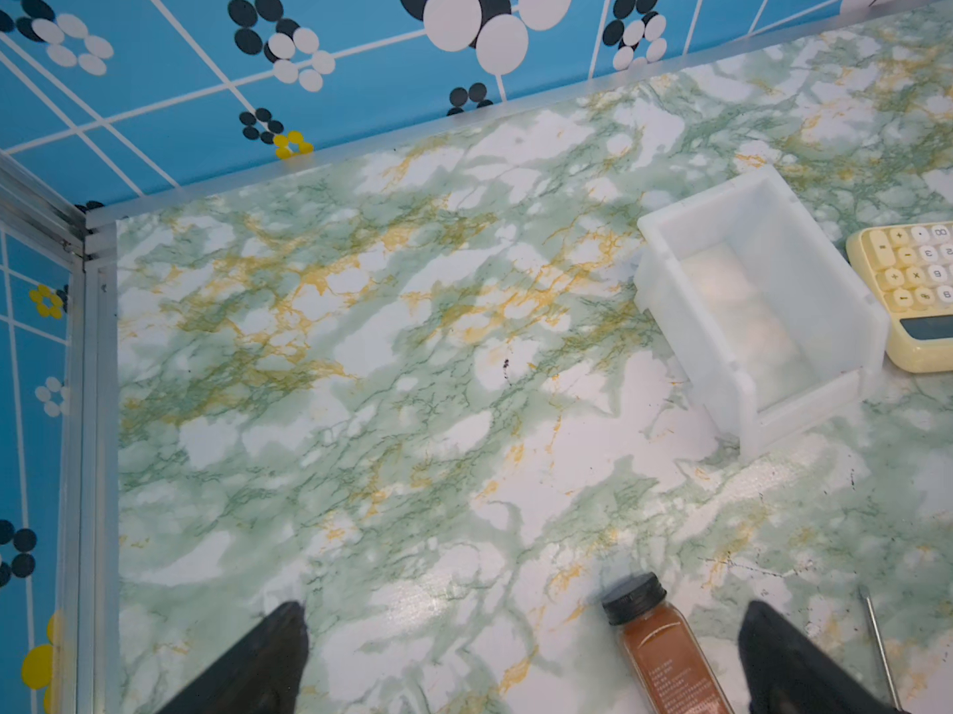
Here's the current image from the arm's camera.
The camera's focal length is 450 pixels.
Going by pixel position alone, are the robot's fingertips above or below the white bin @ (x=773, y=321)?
In the picture, the robot's fingertips are below the white bin @ (x=773, y=321).
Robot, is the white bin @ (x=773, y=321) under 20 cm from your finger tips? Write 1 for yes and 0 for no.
0
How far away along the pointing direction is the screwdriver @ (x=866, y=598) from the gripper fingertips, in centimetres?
15.3 cm more.
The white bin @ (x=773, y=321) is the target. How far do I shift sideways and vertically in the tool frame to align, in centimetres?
Aligning the claw with the white bin @ (x=773, y=321) in gripper coordinates takes 22.9 cm to the right and 5.3 cm down.
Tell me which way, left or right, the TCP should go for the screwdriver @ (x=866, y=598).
Right, that's it.
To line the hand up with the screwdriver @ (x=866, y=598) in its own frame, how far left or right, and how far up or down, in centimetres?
It's 25.3 cm to the right and 19.4 cm down.
